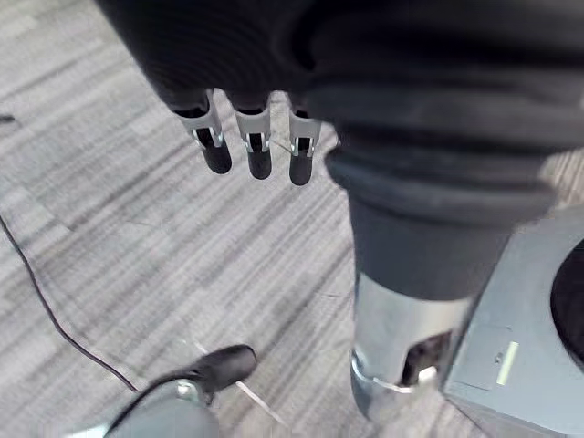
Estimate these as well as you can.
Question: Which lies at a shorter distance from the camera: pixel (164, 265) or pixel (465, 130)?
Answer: Pixel (465, 130)

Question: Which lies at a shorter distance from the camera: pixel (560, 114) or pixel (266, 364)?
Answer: Pixel (560, 114)

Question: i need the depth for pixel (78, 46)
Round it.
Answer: 26 inches

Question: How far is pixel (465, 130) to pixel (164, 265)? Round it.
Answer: 24 inches

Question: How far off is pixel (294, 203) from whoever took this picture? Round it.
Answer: 27 inches

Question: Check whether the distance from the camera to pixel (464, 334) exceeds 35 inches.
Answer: Nope

